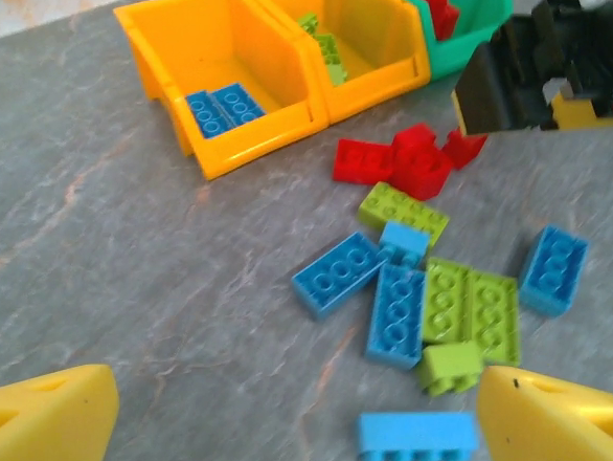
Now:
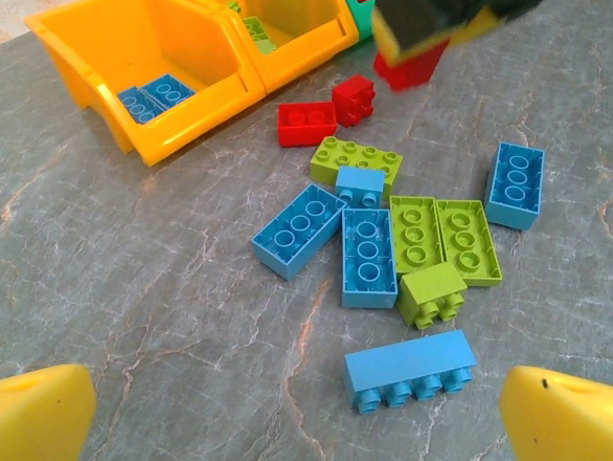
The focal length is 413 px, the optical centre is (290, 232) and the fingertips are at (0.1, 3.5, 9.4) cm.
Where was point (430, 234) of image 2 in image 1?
[459, 303]
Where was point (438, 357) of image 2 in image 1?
[444, 435]
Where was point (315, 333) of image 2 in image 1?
[334, 377]
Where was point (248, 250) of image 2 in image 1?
[286, 281]
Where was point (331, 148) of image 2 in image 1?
[382, 195]
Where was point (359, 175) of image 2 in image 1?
[405, 234]
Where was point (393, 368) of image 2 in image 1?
[401, 434]
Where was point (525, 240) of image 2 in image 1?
[550, 327]
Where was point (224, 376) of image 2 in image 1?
[246, 400]
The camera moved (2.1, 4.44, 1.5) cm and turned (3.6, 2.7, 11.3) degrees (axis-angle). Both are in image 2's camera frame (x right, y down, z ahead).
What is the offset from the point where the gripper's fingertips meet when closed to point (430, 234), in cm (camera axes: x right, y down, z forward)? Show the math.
Match in image 1: (459, 303)
Lens distortion: small
Without the rotation = (459, 303) rotated by (-3.6, -2.7, -11.3) degrees = (451, 296)
Disparity in y = 296 − 234 = 62 px
Pixels from centre = 296 − 232 = 64 px
Depth = (focal length × move down − pixels from centre × move ahead) / disparity = (413 × 4.44 − 64 × 1.5) / 62 = (1833.72 − 96) / 62 = 1737.72 / 62 = 28.0 cm
Right of the camera = (x − centre x) × depth / focal length = (430 − 290) × 28.0 / 413 = 9.5 cm
Down from the camera = (y − centre y) × depth / focal length = (234 − 232) × 28.0 / 413 = 0.1 cm
From the fingertips = (right, down, depth) − fingertips = (9.5, 0.1, 28.0) − (0.1, 3.5, 9.4) = (9.4, -3.4, 18.6) cm
Is that point where the fingertips would close? no
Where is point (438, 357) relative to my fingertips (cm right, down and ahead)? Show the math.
Match in image 1: (444, 435)
Lens distortion: small
Without the rotation = (444, 435) rotated by (-3.6, -2.7, -11.3) degrees = (466, 431)
Disparity in y = 431 − 357 = 74 px
Pixels from centre = 431 − 232 = 199 px
Depth = (focal length × move down − pixels from centre × move ahead) / disparity = (413 × 4.44 − 199 × 1.5) / 74 = (1833.72 − 298.5) / 74 = 1535.22 / 74 = 20.7 cm
Right of the camera = (x − centre x) × depth / focal length = (438 − 290) × 20.7 / 413 = 7.4 cm
Down from the camera = (y − centre y) × depth / focal length = (357 − 232) × 20.7 / 413 = 6.3 cm
From the fingertips = (right, down, depth) − fingertips = (7.4, 6.3, 20.7) − (0.1, 3.5, 9.4) = (7.3, 2.8, 11.3) cm
Is that point where the fingertips would close? no
